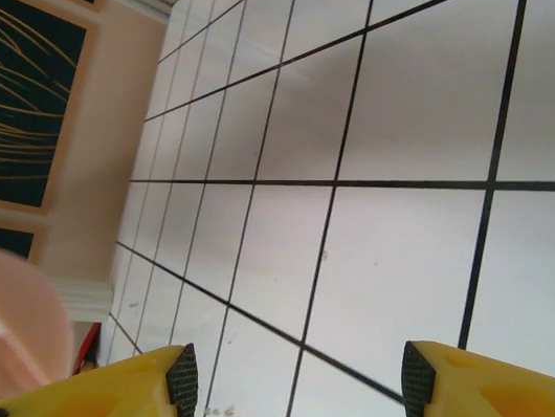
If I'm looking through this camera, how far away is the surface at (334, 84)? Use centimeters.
Close to 27.5 centimeters.
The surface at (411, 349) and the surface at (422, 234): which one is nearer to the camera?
Looks like the surface at (411, 349).
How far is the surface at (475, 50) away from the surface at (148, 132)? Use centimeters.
~54.6 centimeters
